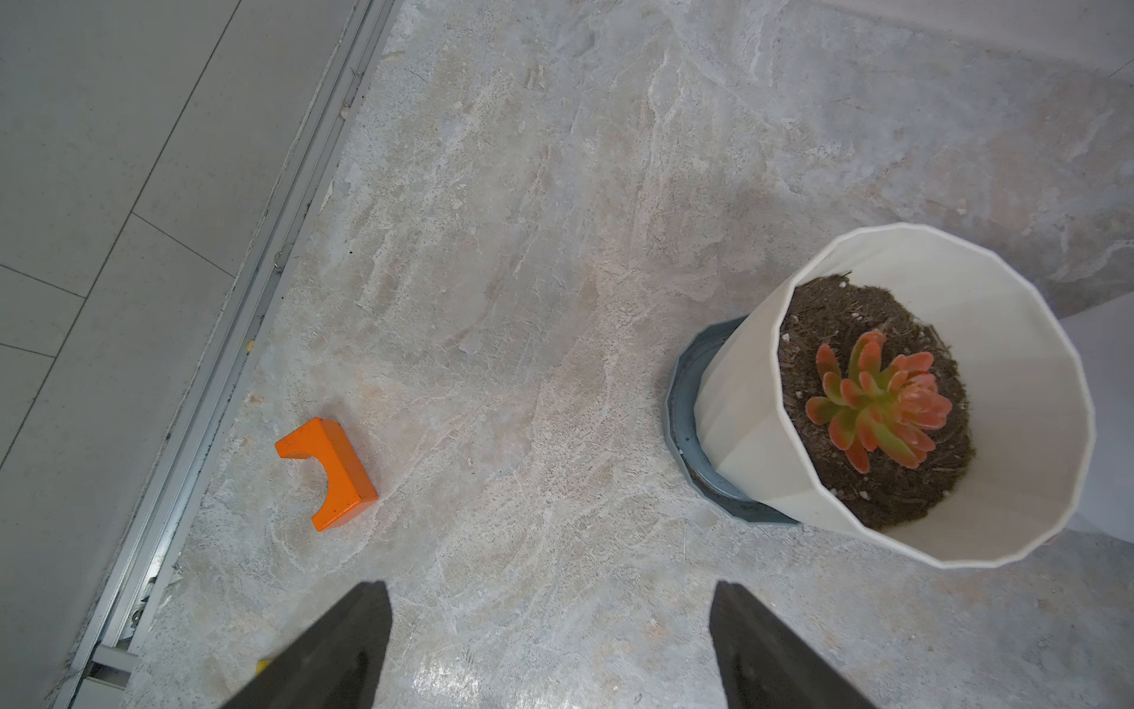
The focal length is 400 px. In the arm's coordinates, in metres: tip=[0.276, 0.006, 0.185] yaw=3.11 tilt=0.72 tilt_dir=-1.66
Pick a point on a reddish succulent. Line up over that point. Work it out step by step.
Reddish succulent: at (880, 407)
Going straight down, the gripper lands at: (538, 521)
Error right in the image: about 0.162 m
Error up in the image: about 0.057 m
Image right, in the arm's axes = (cos(yaw), sin(yaw)) = (cos(3.11), sin(3.11)) = (-1.000, 0.032)
Image up, in the arm's axes = (-sin(yaw), cos(yaw)) = (-0.032, -1.000)
Move = error right * image right + error up * image up = 0.162 * (-1.000, 0.032) + 0.057 * (-0.032, -1.000) = (-0.164, -0.052) m
Target = tip + move = (0.276, 0.006) + (-0.164, -0.052) = (0.112, -0.046) m
Length of the move = sqrt((-0.164)^2 + (-0.052)^2) = 0.172 m
Lined up before moving (within 0.02 m)? 0.172 >= 0.02, so no
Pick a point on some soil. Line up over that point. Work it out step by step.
Soil: at (836, 311)
Going straight down, the gripper lands at: (538, 521)
Error right in the image: about 0.162 m
Error up in the image: about 0.109 m
Image right, in the arm's axes = (cos(yaw), sin(yaw)) = (cos(3.11), sin(3.11)) = (-1.000, 0.032)
Image up, in the arm's axes = (-sin(yaw), cos(yaw)) = (-0.032, -1.000)
Move = error right * image right + error up * image up = 0.162 * (-1.000, 0.032) + 0.109 * (-0.032, -1.000) = (-0.165, -0.104) m
Target = tip + move = (0.276, 0.006) + (-0.165, -0.104) = (0.111, -0.098) m
Length of the move = sqrt((-0.165)^2 + (-0.104)^2) = 0.195 m
Lined up before moving (within 0.02 m)? 0.195 >= 0.02, so no
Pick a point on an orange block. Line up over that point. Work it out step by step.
Orange block: at (321, 441)
Going straight down, the gripper lands at: (538, 521)
Error right in the image: about -0.139 m
Error up in the image: about 0.049 m
Image right, in the arm's axes = (cos(yaw), sin(yaw)) = (cos(3.11), sin(3.11)) = (-1.000, 0.032)
Image up, in the arm's axes = (-sin(yaw), cos(yaw)) = (-0.032, -1.000)
Move = error right * image right + error up * image up = -0.139 * (-1.000, 0.032) + 0.049 * (-0.032, -1.000) = (0.137, -0.053) m
Target = tip + move = (0.276, 0.006) + (0.137, -0.053) = (0.413, -0.047) m
Length of the move = sqrt(0.137^2 + (-0.053)^2) = 0.147 m
Lined up before moving (within 0.02 m)? 0.147 >= 0.02, so no
